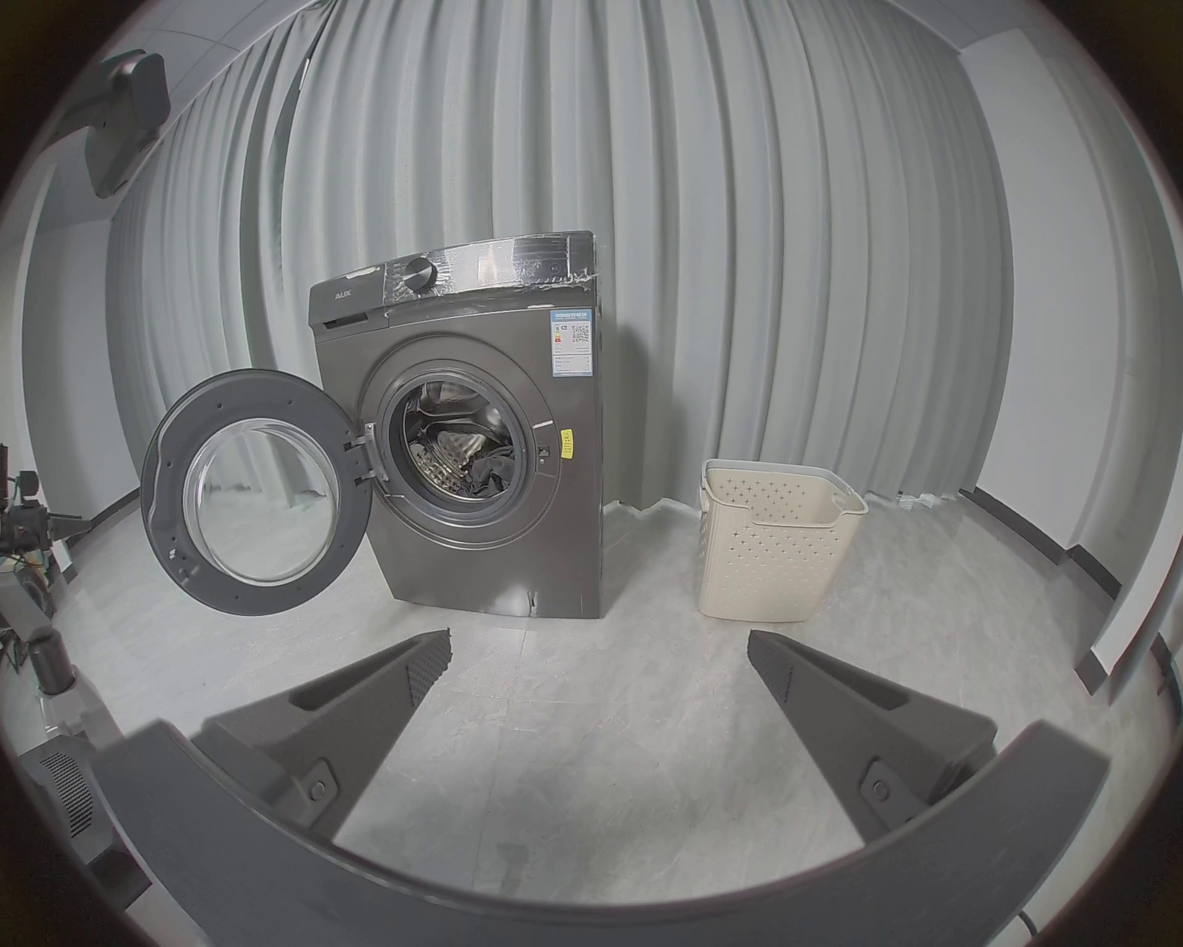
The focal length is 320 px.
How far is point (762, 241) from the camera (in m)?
0.855
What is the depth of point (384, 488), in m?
0.657
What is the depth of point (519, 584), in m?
0.737
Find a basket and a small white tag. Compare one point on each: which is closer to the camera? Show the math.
Basket: pixel (803, 528), depth ≈ 61.8 cm
Small white tag: pixel (569, 323), depth ≈ 49.9 cm
Comparison: 49.9 < 61.8
Closer: small white tag
